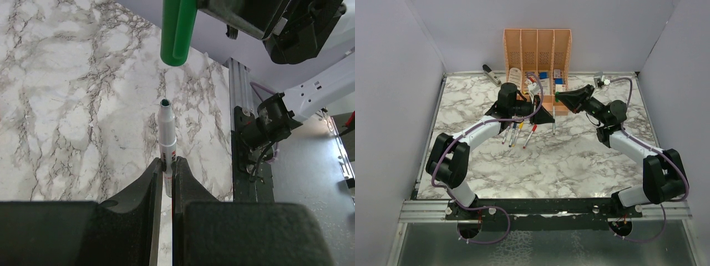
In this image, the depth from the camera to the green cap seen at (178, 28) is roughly 7.0 centimeters.
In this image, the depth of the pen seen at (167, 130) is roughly 10.6 centimeters.
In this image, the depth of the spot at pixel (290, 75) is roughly 74.9 centimeters.
